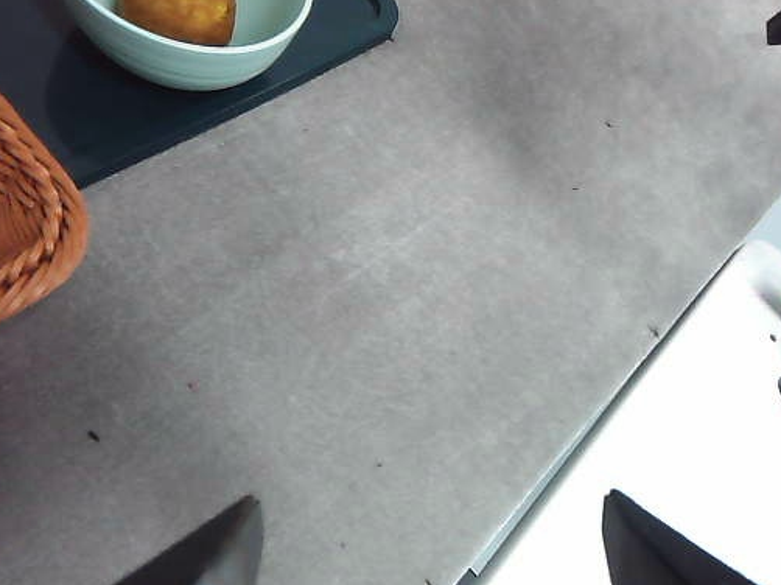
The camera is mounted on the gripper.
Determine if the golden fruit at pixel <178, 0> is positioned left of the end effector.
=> yep
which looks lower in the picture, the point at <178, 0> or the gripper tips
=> The gripper tips are lower in the picture.
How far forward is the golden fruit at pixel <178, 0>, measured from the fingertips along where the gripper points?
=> 262 millimeters or so.
